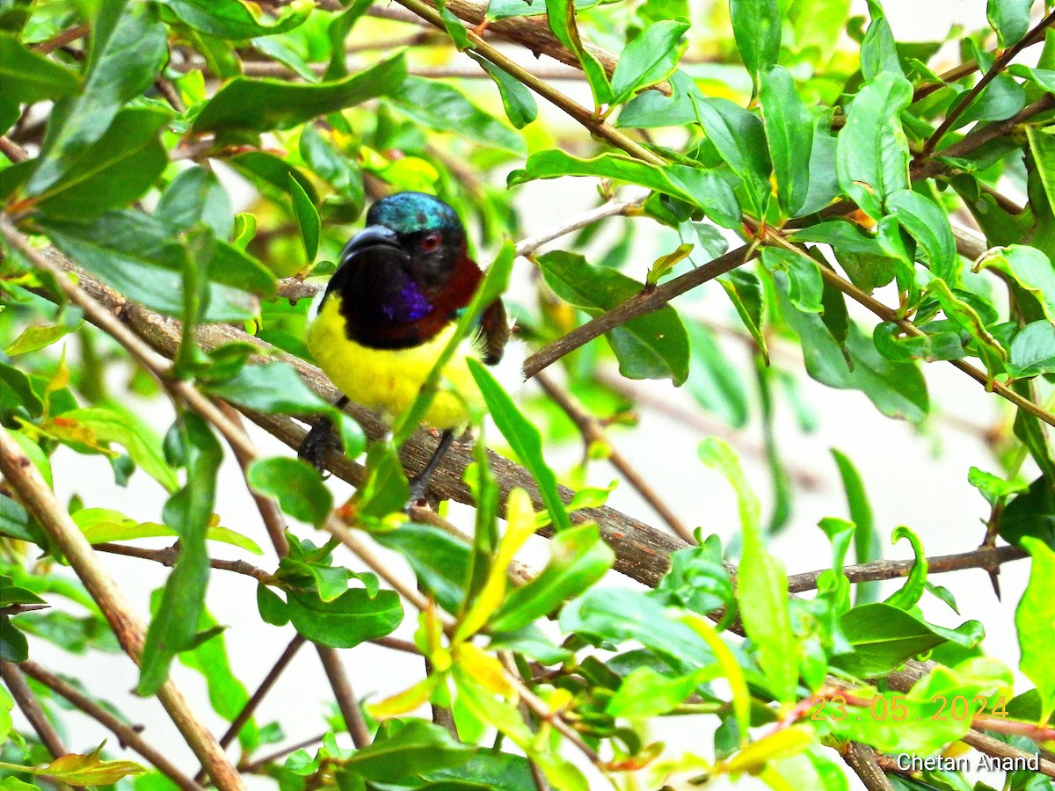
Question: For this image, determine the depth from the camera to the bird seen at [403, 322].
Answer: Somewhere near 16.8in.

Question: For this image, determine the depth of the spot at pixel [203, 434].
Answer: Somewhere near 10.6in.

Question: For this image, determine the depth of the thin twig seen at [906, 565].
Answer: Somewhere near 15.2in.

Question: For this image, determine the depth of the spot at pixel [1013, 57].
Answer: Somewhere near 14.0in.

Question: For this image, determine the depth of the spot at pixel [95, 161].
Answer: Somewhere near 10.6in.

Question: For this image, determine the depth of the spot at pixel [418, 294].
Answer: Somewhere near 16.9in.

